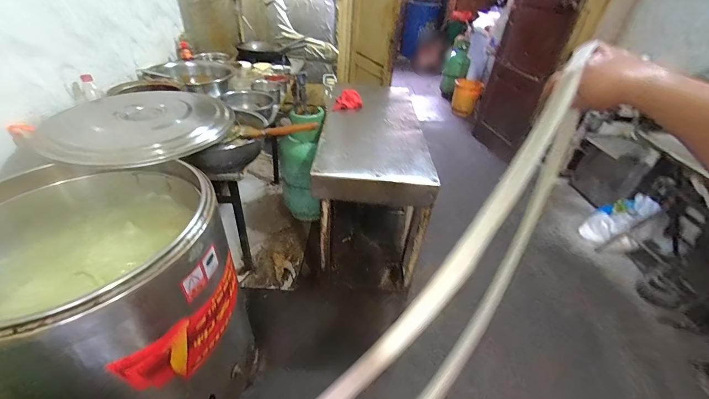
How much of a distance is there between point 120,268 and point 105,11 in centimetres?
104.5

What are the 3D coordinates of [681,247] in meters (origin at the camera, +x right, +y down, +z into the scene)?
(1.663, 0.243, 1.577)

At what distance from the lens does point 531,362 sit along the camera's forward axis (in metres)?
1.380

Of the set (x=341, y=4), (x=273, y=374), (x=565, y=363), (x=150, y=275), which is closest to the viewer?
(x=150, y=275)

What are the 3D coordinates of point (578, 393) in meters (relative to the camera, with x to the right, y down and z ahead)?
(0.861, 0.745, 1.190)

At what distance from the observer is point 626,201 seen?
1.738 m

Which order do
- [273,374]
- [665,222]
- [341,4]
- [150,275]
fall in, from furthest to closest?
[341,4] → [665,222] → [273,374] → [150,275]

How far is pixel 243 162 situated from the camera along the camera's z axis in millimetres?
1004

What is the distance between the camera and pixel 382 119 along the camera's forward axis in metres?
1.552

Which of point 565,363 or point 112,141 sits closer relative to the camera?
point 112,141

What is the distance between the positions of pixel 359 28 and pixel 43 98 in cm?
202.9

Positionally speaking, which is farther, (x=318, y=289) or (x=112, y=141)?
(x=318, y=289)

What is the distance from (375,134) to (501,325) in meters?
1.061

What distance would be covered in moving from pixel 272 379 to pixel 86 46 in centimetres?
135.6

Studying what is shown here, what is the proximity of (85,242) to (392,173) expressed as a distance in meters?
0.888

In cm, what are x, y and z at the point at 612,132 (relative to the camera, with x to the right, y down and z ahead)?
(165.5, -42.8, 199.3)

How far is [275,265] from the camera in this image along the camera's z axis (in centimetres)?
159.2

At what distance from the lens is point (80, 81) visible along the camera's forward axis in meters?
1.034

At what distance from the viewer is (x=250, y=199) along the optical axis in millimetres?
2068

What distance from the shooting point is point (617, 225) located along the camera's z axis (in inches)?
67.27

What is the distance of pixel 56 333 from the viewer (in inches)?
22.13

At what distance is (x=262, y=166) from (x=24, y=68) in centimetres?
147.2
